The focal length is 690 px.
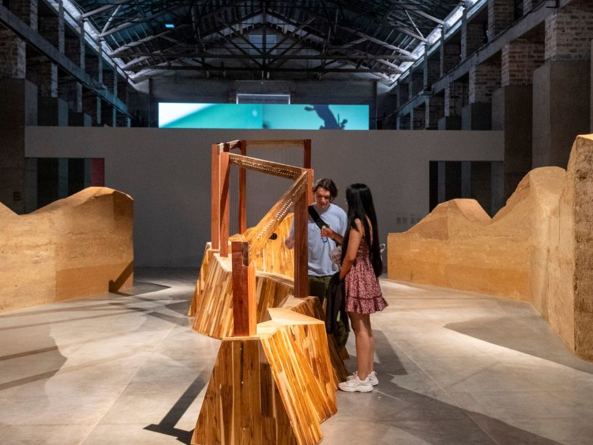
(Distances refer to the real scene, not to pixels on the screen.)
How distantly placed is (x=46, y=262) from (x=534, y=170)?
20.4 feet

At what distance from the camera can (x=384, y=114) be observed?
29.2m

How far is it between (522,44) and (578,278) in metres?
11.9

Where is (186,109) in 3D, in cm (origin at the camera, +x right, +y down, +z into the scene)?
(-310, -320, 1964)

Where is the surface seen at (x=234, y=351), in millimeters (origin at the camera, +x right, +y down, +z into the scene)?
(-299, 619, 3343)

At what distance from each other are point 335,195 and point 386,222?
9.75 m

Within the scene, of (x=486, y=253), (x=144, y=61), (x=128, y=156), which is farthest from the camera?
(x=144, y=61)

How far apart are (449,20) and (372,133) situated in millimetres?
7669

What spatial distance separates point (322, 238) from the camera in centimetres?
507

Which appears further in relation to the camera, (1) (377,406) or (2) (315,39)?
(2) (315,39)

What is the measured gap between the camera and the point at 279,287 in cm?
600

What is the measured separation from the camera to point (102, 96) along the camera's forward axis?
921 inches

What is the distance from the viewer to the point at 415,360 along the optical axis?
555 cm

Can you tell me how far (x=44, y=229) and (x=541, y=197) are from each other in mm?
5984

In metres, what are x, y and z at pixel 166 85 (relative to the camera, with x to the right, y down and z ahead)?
(-5.42, -5.69, 28.91)

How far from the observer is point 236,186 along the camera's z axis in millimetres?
14042

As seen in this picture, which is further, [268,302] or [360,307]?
[268,302]

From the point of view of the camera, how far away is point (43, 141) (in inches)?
573

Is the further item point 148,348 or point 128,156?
point 128,156

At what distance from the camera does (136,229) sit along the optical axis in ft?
47.5

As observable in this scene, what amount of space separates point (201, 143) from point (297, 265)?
10.1 metres

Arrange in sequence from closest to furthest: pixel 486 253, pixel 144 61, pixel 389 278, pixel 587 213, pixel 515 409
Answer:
pixel 515 409 → pixel 587 213 → pixel 486 253 → pixel 389 278 → pixel 144 61

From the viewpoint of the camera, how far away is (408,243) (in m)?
11.4
